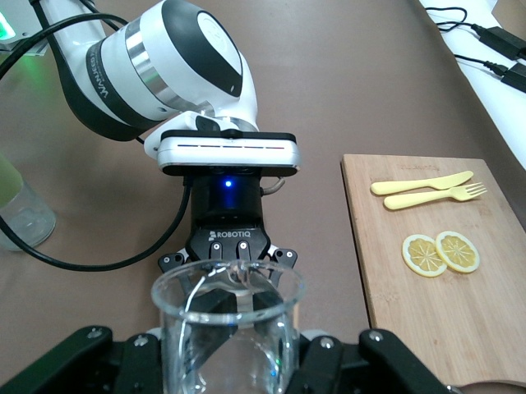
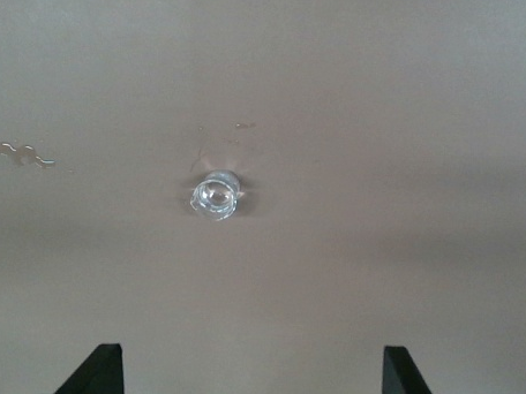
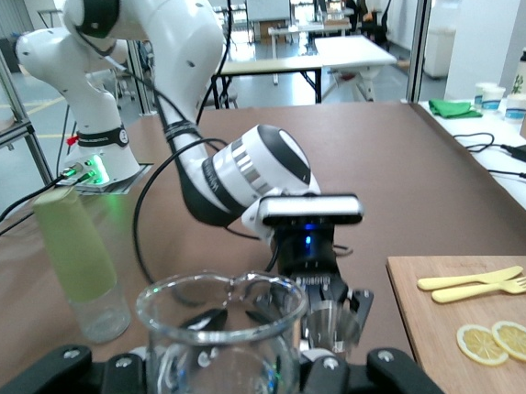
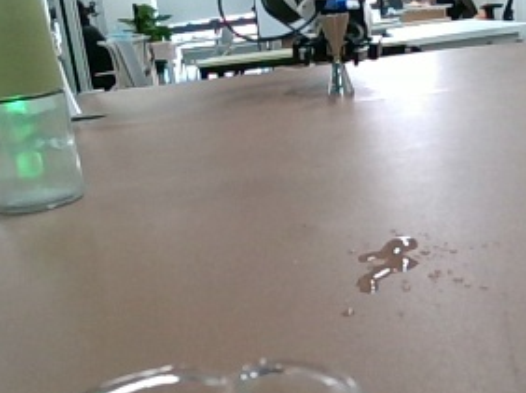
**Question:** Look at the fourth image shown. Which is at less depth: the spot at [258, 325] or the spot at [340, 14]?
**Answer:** spot at [258, 325]

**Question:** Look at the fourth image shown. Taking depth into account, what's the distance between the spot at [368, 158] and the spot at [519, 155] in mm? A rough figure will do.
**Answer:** 118

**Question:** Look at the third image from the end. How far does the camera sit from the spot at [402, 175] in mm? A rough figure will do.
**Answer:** 539

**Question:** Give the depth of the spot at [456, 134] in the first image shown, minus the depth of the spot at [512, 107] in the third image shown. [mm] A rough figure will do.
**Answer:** -602

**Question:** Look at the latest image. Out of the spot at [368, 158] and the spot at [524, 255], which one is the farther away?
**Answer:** spot at [368, 158]

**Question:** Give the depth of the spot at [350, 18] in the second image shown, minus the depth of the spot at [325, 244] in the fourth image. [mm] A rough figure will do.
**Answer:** 114

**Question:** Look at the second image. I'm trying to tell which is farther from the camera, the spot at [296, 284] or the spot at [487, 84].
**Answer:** spot at [296, 284]

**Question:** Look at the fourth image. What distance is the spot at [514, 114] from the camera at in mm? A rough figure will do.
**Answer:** 687

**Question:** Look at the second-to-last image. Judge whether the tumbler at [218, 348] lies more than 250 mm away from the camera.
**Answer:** no

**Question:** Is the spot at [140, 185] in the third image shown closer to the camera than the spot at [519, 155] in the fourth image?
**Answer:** no

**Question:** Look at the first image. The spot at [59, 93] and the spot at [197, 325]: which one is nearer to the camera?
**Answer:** spot at [197, 325]

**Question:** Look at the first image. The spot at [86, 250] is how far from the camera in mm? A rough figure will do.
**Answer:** 414

